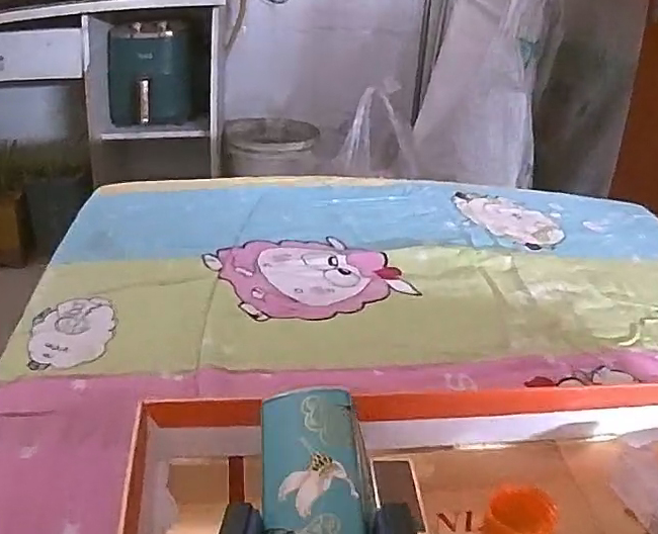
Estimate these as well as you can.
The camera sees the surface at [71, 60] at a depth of 55 in.
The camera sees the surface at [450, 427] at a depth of 10 in.
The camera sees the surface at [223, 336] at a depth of 13 in.
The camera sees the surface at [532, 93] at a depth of 59 in.
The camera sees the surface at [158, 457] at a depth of 9 in.
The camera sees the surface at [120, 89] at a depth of 61 in.
